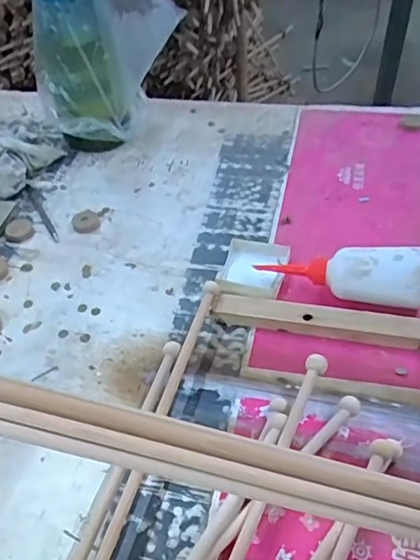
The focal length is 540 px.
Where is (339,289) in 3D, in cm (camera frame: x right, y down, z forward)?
(13.7, 1.2, 58.0)

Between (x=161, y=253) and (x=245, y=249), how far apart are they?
0.348 ft

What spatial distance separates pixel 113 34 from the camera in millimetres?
728

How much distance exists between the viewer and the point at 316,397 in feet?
1.668

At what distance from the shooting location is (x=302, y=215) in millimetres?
693

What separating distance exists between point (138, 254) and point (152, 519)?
0.332 meters

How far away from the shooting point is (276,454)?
342mm

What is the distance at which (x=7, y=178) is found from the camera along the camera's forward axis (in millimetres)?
745

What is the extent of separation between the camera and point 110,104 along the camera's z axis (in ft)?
2.565

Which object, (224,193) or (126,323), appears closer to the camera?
(126,323)

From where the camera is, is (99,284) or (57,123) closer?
(99,284)

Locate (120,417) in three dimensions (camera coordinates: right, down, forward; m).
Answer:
(-0.058, 0.090, 0.345)

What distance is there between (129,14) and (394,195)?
1.317 feet

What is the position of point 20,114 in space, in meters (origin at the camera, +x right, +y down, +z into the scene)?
(-0.316, -0.272, 0.927)

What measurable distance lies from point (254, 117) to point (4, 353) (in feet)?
1.710

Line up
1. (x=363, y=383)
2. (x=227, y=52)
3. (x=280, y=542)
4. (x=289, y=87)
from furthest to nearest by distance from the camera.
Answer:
(x=289, y=87)
(x=227, y=52)
(x=363, y=383)
(x=280, y=542)

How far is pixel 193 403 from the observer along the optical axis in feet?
1.684

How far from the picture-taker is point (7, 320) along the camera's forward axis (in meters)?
0.605

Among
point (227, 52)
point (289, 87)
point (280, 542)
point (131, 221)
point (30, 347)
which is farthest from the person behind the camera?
point (289, 87)

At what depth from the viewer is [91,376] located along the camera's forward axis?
0.545 metres

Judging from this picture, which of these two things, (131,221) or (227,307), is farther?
(131,221)

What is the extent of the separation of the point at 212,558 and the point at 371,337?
0.266 m

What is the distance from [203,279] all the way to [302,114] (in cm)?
37.7
